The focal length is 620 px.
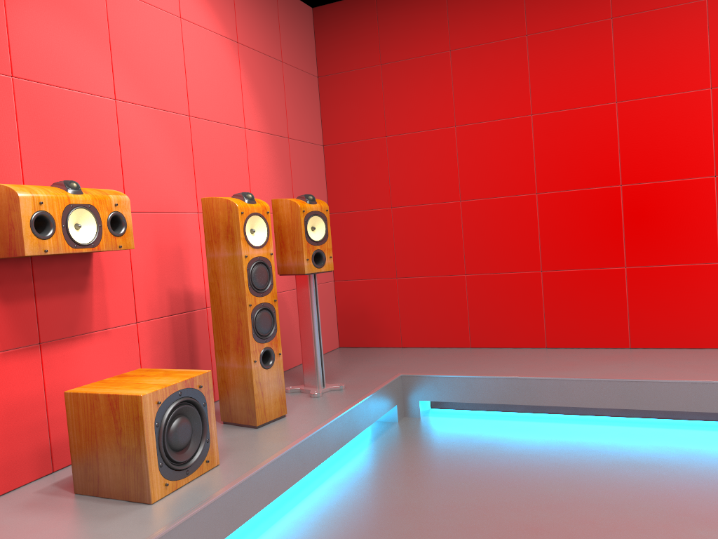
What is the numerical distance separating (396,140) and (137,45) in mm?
1945

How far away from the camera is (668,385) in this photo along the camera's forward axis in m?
3.03

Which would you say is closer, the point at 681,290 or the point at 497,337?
the point at 681,290

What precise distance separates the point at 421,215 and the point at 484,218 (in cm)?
44

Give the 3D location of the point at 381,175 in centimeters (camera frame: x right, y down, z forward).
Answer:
(16, -66, 441)

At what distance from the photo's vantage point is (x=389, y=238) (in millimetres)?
4423

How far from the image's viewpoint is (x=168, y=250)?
119 inches

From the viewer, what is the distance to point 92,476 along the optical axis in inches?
83.0

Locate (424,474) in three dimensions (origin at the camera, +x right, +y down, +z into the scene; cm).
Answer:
(29, 90, 273)

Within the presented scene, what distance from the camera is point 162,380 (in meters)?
2.19

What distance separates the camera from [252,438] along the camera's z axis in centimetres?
261

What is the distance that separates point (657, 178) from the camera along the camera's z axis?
3694mm

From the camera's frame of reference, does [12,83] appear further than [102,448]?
Yes

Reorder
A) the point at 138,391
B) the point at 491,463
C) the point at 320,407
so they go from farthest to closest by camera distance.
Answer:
the point at 320,407 → the point at 491,463 → the point at 138,391

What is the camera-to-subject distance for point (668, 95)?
11.9ft

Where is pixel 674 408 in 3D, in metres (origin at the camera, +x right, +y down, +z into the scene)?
(1.54, 0.67, 3.02)

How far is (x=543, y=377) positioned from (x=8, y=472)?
2462 mm

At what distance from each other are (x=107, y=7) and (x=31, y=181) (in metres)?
0.92

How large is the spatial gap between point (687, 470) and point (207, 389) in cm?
197

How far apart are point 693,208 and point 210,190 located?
2.77m

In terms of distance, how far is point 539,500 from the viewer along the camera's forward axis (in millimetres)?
2385

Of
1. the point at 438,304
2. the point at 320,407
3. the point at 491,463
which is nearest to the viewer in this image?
the point at 491,463

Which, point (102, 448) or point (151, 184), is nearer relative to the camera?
point (102, 448)
